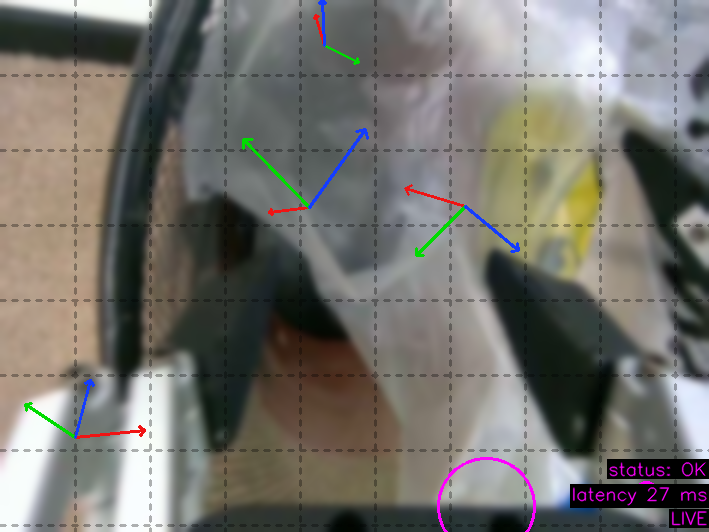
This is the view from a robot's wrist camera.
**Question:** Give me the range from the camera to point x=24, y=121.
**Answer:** Somewhere near 40 centimeters.

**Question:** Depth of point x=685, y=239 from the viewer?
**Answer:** It's roughly 15 centimeters from the lens.

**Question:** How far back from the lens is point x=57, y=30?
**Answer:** Roughly 40 centimeters from the viewpoint.

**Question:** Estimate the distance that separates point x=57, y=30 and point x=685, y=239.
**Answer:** ~56 centimeters

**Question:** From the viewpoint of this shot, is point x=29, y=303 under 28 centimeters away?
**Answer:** nope

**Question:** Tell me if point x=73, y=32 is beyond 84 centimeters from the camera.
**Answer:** nope

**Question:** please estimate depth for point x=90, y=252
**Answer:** It's 40 centimeters away.

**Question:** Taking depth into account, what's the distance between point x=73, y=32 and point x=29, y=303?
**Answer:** Estimated: 23 centimeters.

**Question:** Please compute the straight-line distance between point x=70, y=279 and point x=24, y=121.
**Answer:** About 15 centimeters.

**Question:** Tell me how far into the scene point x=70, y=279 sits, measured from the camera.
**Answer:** Roughly 38 centimeters from the viewpoint.

